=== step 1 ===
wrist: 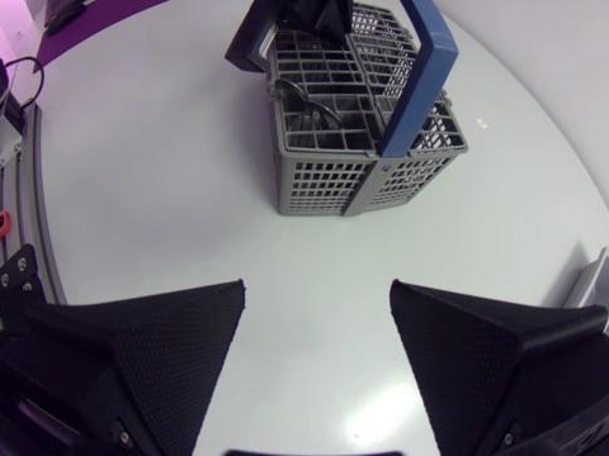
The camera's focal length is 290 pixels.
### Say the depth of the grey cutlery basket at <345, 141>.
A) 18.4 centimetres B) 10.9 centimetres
A) 18.4 centimetres

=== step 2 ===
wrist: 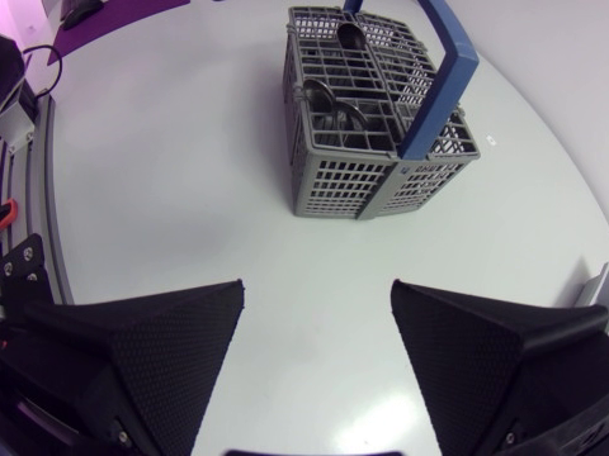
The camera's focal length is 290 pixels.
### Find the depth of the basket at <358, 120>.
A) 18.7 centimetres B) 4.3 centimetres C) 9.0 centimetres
A) 18.7 centimetres

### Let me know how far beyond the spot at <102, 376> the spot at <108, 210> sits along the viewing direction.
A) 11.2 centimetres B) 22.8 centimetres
B) 22.8 centimetres

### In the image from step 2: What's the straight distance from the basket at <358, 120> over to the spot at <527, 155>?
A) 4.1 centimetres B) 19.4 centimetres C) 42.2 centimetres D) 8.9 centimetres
C) 42.2 centimetres

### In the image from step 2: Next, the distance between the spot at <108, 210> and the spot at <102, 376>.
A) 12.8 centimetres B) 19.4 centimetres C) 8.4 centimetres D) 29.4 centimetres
D) 29.4 centimetres

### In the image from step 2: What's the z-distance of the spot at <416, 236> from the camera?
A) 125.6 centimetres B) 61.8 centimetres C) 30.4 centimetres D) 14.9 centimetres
C) 30.4 centimetres

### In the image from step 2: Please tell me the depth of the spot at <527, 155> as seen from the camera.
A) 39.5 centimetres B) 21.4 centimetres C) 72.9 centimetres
A) 39.5 centimetres

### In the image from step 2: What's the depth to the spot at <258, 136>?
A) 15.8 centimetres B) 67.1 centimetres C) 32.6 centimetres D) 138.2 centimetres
C) 32.6 centimetres

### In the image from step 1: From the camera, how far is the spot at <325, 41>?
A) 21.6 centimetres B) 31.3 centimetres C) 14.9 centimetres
A) 21.6 centimetres

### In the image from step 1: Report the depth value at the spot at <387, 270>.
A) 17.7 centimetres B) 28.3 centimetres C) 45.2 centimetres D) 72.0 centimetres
B) 28.3 centimetres

